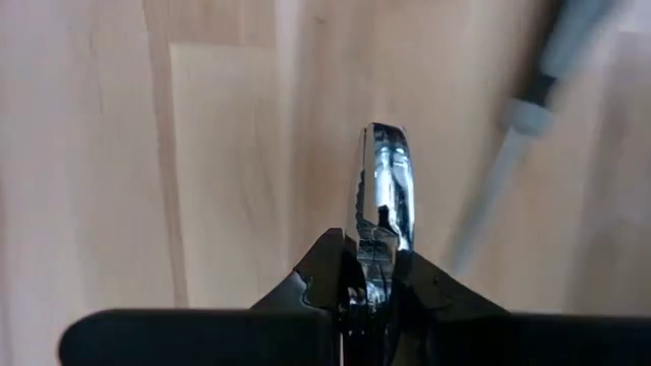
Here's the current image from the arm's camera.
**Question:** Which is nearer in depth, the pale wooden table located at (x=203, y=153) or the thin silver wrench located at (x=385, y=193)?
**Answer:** The thin silver wrench

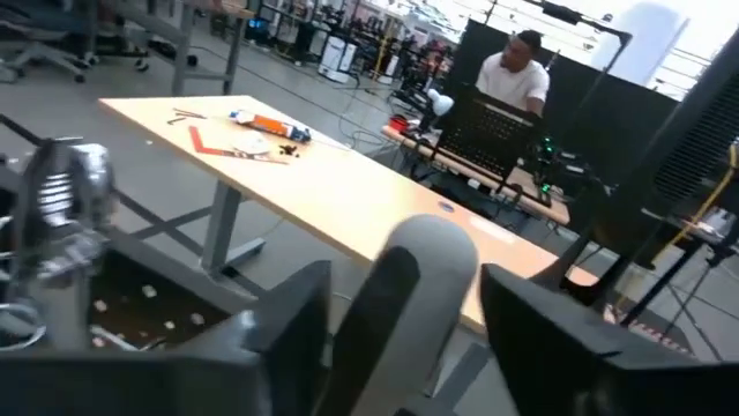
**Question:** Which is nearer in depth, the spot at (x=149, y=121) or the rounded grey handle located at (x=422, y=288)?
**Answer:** The rounded grey handle located at (x=422, y=288)

